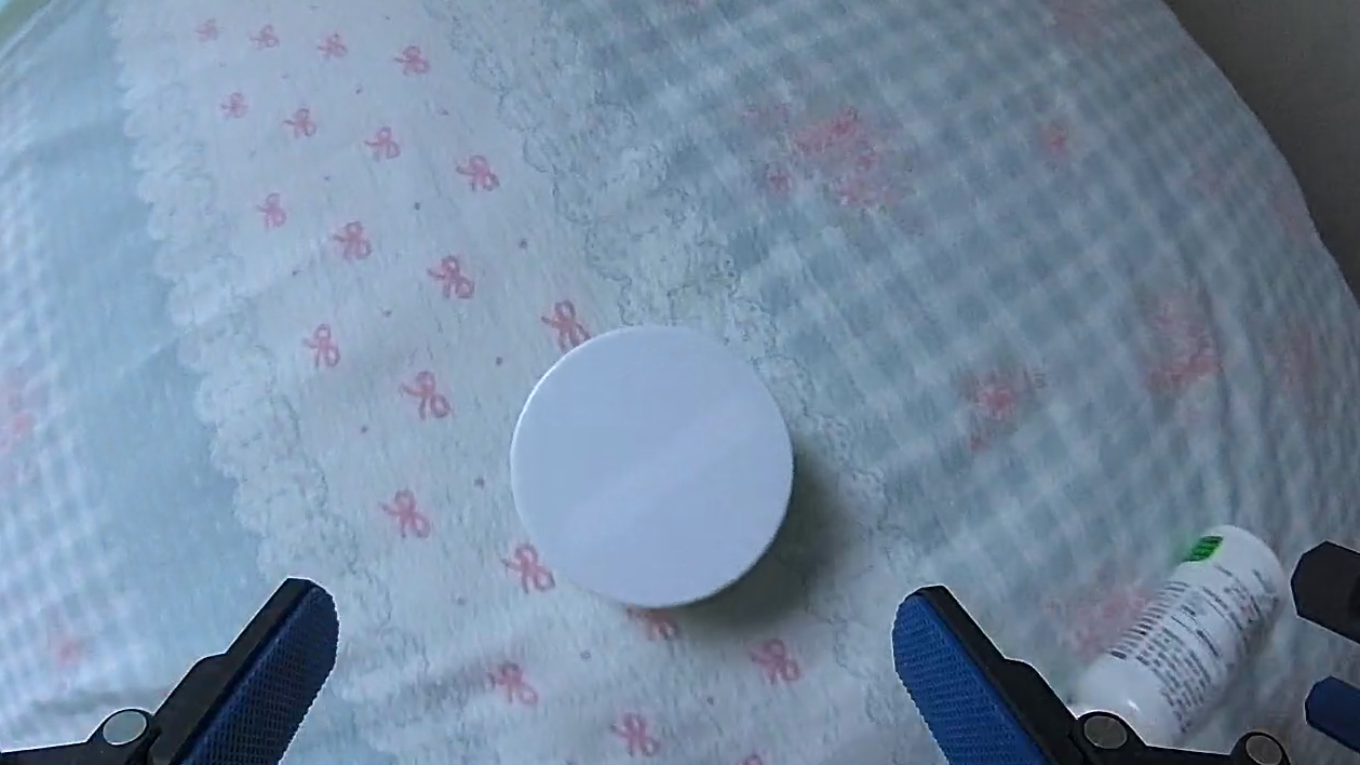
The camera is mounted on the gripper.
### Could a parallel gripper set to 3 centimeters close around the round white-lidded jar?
no

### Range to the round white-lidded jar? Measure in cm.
around 14.6 centimeters

